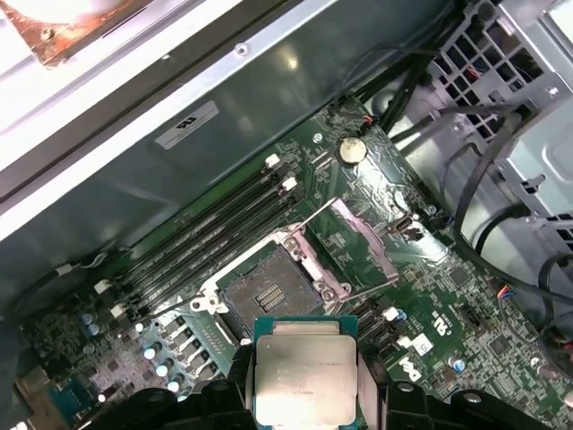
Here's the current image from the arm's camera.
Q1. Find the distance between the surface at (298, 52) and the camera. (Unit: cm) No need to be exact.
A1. 16 centimeters

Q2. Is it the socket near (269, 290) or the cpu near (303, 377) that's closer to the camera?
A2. the cpu

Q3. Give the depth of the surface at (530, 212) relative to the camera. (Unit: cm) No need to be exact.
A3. 27 centimeters

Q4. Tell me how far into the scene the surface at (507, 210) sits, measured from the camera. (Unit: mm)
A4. 280 millimeters

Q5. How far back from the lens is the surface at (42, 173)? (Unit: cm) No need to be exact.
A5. 11 centimeters

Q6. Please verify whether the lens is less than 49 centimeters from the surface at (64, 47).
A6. yes

